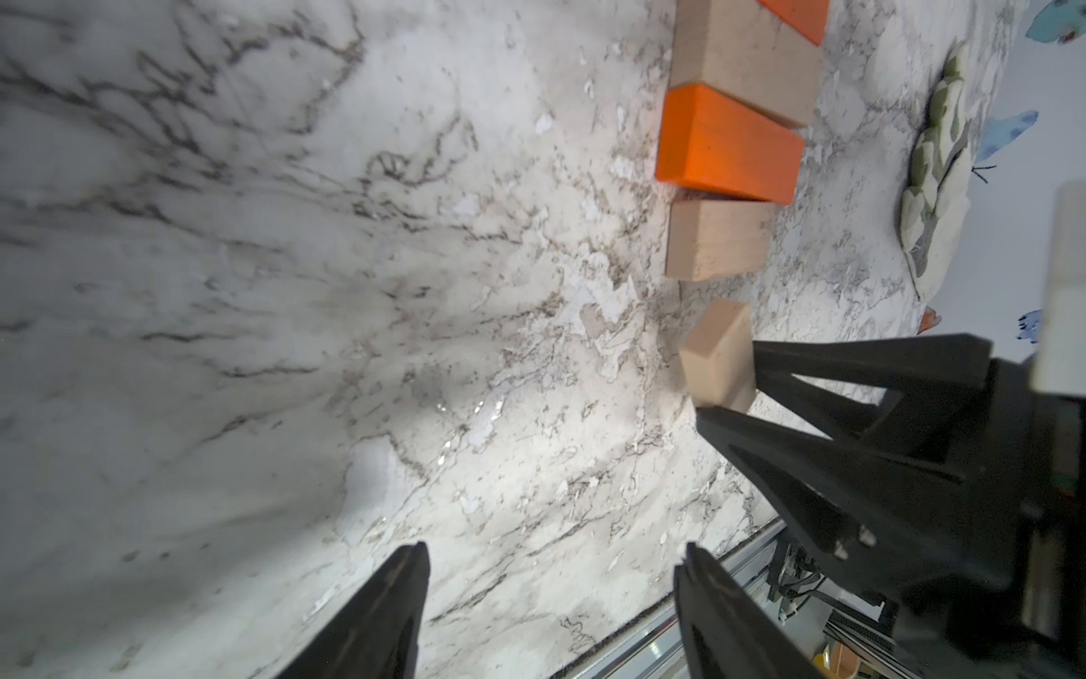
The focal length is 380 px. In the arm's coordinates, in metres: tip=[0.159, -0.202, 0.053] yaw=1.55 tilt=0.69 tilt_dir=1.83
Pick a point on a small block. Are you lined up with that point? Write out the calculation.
Small block: pixel (718, 347)
Going straight down, the gripper lands at: (468, 477)
Offset right in the image ~ 0.090 m
Offset up in the image ~ 0.032 m
Image right, in the arm's axes = (cos(yaw), sin(yaw)) = (cos(1.55), sin(1.55)) = (0.021, 1.000)
Image up, in the arm's axes = (-sin(yaw), cos(yaw)) = (-1.000, 0.021)
Move = offset right * image right + offset up * image up = 0.090 * (0.021, 1.000) + 0.032 * (-1.000, 0.021) = (-0.030, 0.091) m
Goal = tip + move = (0.159, -0.202) + (-0.030, 0.091) = (0.129, -0.111) m
Distance to move = sqrt((-0.030)**2 + 0.091**2) = 0.096 m
Lined up (within 0.02 m)? 0.096 >= 0.02, so no
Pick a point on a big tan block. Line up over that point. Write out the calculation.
Big tan block: pixel (718, 232)
Going straight down, the gripper lands at: (468, 477)
Offset right in the image ~ 0.107 m
Offset up in the image ~ 0.071 m
Image right, in the arm's axes = (cos(yaw), sin(yaw)) = (cos(1.55), sin(1.55)) = (0.021, 1.000)
Image up, in the arm's axes = (-sin(yaw), cos(yaw)) = (-1.000, 0.021)
Move = offset right * image right + offset up * image up = 0.107 * (0.021, 1.000) + 0.071 * (-1.000, 0.021) = (-0.069, 0.108) m
Goal = tip + move = (0.159, -0.202) + (-0.069, 0.108) = (0.090, -0.094) m
Distance to move = sqrt((-0.069)**2 + 0.108**2) = 0.128 m
Lined up before moving (within 0.02 m)? 0.128 >= 0.02, so no
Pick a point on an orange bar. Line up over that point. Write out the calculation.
Orange bar: pixel (729, 151)
Going straight down, the gripper lands at: (468, 477)
Offset right in the image ~ 0.107 m
Offset up in the image ~ 0.099 m
Image right, in the arm's axes = (cos(yaw), sin(yaw)) = (cos(1.55), sin(1.55)) = (0.021, 1.000)
Image up, in the arm's axes = (-sin(yaw), cos(yaw)) = (-1.000, 0.021)
Move = offset right * image right + offset up * image up = 0.107 * (0.021, 1.000) + 0.099 * (-1.000, 0.021) = (-0.097, 0.109) m
Goal = tip + move = (0.159, -0.202) + (-0.097, 0.109) = (0.062, -0.093) m
Distance to move = sqrt((-0.097)**2 + 0.109**2) = 0.146 m
Lined up before moving (within 0.02 m)? 0.146 >= 0.02, so no
